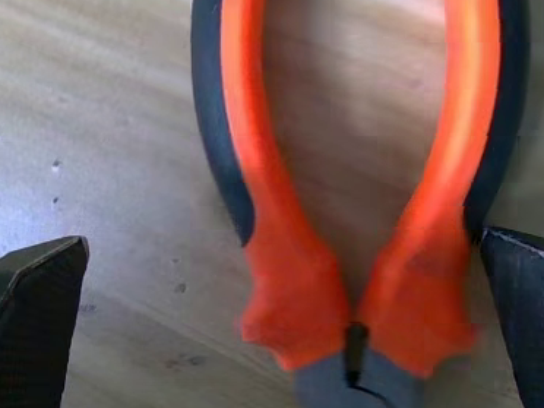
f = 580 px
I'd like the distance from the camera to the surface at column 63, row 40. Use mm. 117 mm.
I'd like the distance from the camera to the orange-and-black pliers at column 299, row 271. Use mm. 106 mm.
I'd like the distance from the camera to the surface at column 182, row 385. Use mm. 120 mm.
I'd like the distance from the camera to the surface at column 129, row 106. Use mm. 116 mm.
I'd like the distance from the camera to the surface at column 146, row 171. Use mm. 117 mm.
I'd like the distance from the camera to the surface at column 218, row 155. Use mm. 105 mm.
